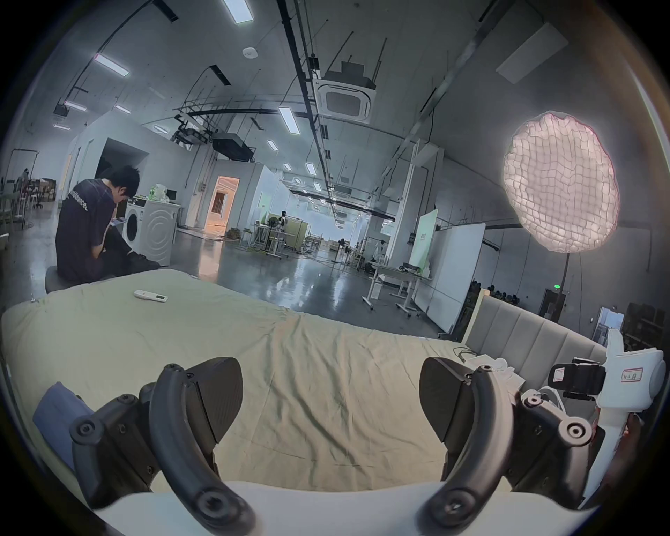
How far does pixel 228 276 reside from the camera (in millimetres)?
2856

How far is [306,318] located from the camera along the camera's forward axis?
3.139ft

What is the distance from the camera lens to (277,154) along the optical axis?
681.5 centimetres

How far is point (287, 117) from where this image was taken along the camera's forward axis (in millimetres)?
3632

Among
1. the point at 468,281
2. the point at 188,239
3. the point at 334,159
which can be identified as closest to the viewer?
the point at 468,281

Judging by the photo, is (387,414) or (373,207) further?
(373,207)

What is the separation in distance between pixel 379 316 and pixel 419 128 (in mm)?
5144

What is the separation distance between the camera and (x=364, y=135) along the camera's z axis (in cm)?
586.7

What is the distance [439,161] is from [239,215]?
730.5 centimetres

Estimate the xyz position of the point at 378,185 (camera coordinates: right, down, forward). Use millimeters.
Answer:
(1727, -3344, 7335)

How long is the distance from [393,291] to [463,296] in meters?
2.828

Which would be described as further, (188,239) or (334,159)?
(334,159)

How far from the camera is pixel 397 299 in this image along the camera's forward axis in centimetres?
449.6

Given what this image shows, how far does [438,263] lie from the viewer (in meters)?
3.660

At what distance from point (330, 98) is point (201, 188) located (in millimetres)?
6038

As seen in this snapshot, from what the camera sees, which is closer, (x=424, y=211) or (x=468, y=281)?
(x=468, y=281)

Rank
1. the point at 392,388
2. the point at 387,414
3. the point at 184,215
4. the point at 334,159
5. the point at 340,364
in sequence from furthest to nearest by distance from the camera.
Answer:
1. the point at 334,159
2. the point at 184,215
3. the point at 340,364
4. the point at 392,388
5. the point at 387,414

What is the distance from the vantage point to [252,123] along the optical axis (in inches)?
217.09

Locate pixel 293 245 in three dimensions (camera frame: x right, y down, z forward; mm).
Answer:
(-1440, -829, 6760)

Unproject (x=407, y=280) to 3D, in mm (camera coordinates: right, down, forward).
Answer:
(1297, 199, 3421)

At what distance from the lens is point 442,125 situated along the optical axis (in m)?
4.064

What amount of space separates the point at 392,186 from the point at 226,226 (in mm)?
6391

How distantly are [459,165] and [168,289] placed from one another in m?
8.229
